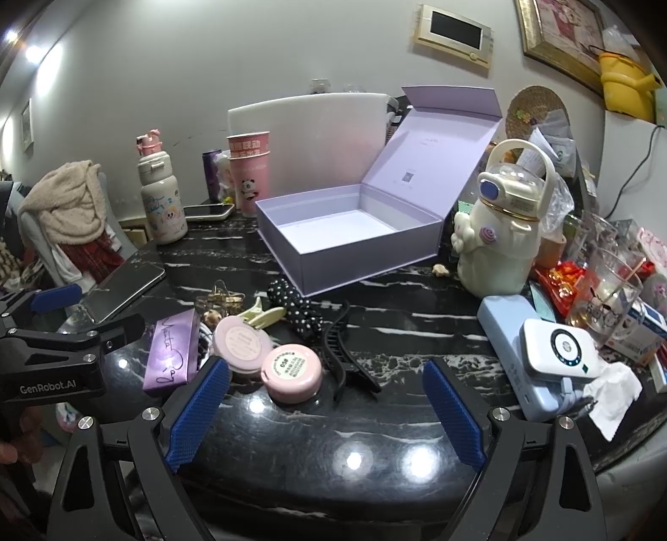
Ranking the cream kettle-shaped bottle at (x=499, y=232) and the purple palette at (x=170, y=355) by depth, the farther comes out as the cream kettle-shaped bottle.
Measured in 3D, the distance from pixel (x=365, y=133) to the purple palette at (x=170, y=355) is 501 mm.
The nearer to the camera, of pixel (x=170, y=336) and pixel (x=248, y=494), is pixel (x=248, y=494).
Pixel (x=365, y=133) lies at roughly 477 mm from the camera.
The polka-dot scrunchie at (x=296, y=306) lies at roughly 254 mm from the camera.
